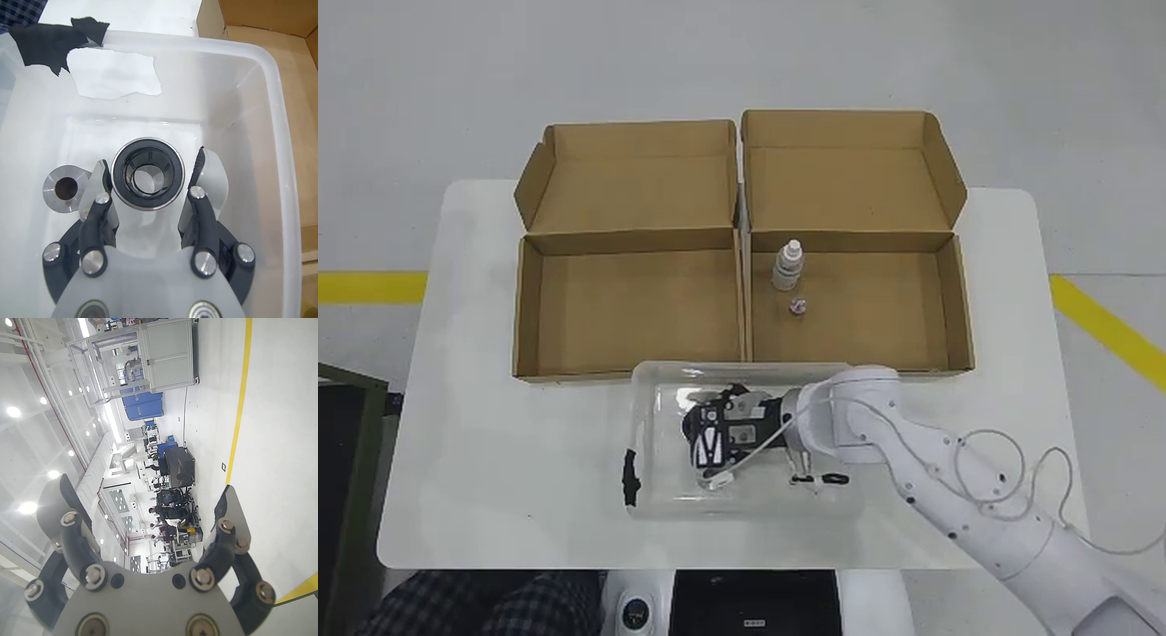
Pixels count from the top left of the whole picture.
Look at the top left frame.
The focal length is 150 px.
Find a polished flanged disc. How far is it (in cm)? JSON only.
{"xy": [52, 197], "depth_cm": 11.6}
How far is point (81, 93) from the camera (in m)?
0.144
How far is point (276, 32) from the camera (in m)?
0.227
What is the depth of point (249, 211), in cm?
10.2
